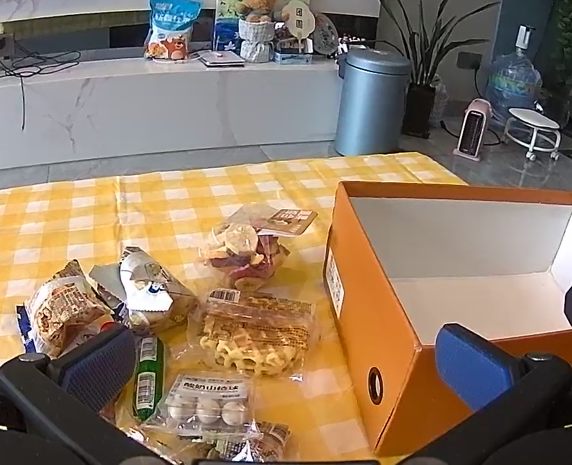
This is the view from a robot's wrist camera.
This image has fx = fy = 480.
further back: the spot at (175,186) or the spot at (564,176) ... spot at (564,176)
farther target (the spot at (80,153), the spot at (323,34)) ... spot at (323,34)
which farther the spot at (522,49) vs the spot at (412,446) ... spot at (522,49)
